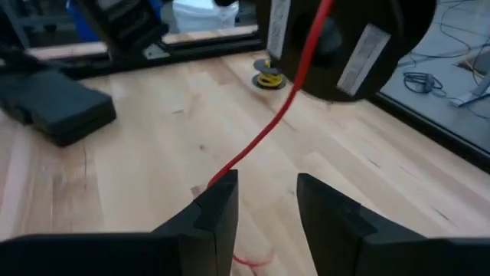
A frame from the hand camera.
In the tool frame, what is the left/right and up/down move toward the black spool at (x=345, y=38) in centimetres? Right: 3.8 cm; up: 5.9 cm.
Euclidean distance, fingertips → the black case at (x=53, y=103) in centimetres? 35.5 cm.
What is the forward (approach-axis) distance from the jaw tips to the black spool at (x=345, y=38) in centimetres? 3.4 cm.
